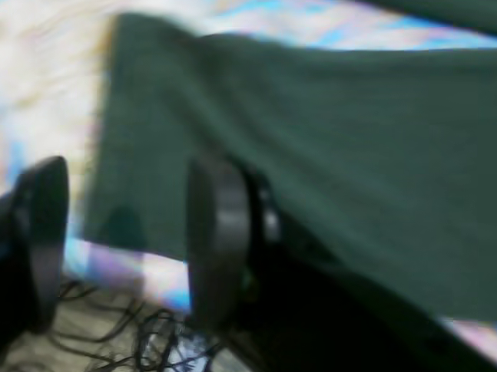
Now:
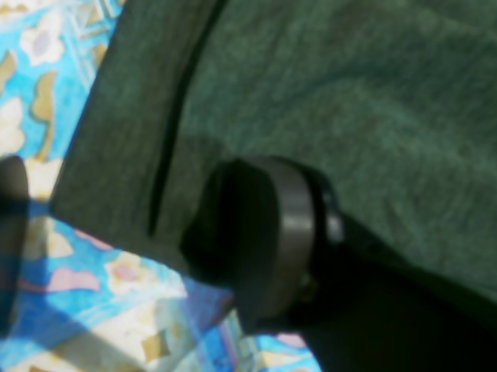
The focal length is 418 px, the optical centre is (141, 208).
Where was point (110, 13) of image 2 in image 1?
out of view
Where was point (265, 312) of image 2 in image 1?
on the gripper
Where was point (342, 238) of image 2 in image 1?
on the gripper
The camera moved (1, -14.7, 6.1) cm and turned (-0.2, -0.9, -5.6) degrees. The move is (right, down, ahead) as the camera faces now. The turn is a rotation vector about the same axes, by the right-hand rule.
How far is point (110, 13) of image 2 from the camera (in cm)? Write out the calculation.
Same point in image 1: out of view, so can't triangulate
Estimated depth: about 12.2 cm
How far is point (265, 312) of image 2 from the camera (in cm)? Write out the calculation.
Same point in image 1: it moves with the camera, so can't triangulate
Estimated depth: about 8.2 cm
